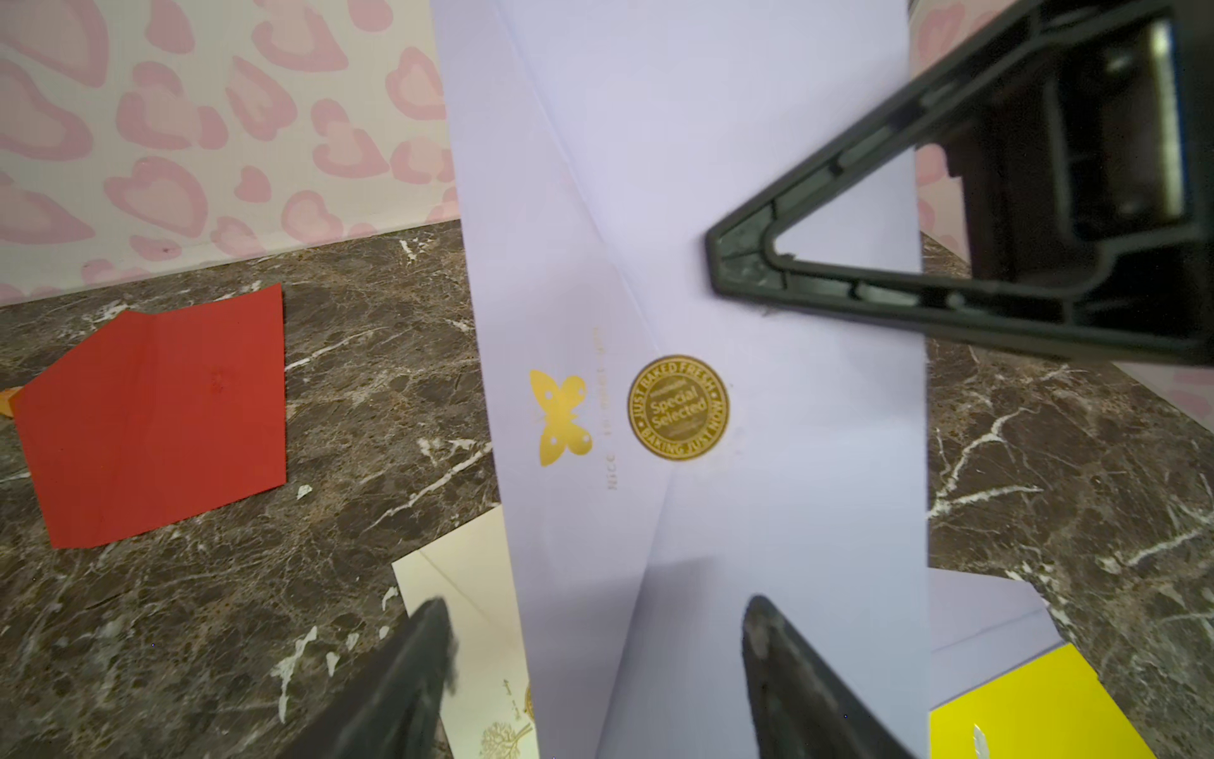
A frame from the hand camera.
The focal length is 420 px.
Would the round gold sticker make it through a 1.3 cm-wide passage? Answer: Nope
